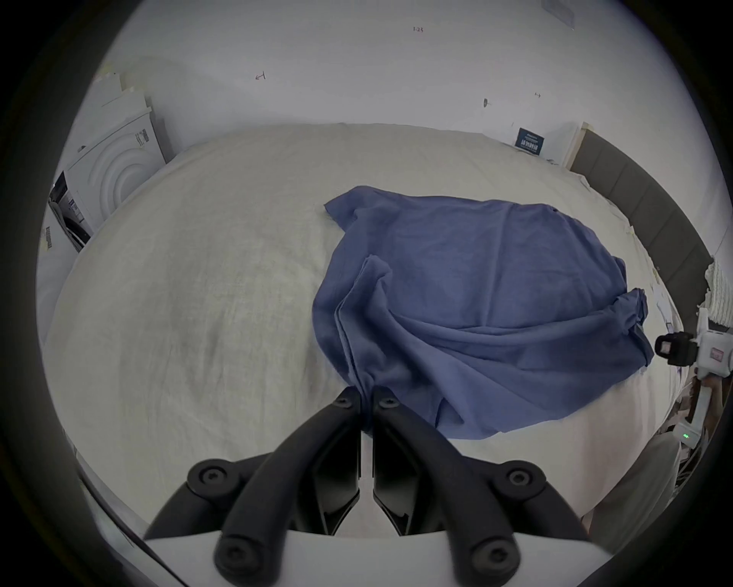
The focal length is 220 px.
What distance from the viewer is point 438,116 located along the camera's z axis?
2.319 feet

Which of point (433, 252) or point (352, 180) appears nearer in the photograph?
point (433, 252)

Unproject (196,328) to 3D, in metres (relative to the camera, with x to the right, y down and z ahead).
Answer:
(-0.183, 0.037, 0.183)

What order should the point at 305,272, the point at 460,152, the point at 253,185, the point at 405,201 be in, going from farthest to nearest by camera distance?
the point at 460,152 > the point at 253,185 > the point at 405,201 > the point at 305,272

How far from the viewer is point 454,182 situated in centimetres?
36.4

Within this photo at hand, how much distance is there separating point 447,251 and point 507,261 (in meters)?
0.086

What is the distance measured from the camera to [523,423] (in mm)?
139

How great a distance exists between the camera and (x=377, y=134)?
54.6 centimetres

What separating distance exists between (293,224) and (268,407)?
8.77 inches

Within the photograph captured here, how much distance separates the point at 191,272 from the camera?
0.223m

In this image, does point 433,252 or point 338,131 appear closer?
point 433,252

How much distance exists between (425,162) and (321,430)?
0.509 metres

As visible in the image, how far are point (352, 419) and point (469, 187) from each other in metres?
0.437

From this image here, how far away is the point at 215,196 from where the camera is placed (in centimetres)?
32.4

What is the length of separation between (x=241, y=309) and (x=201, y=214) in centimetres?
24.5

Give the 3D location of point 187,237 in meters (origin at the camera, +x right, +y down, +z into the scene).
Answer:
(-0.287, -0.091, 0.260)

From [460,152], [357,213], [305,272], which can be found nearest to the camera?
[305,272]

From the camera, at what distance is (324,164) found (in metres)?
0.384

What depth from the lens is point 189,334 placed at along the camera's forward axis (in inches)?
7.01

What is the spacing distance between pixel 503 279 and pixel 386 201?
17.7cm

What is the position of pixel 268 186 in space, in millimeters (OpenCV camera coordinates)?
(-177, -193, 332)

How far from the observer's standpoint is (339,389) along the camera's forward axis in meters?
0.164

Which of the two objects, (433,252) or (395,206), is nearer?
(433,252)
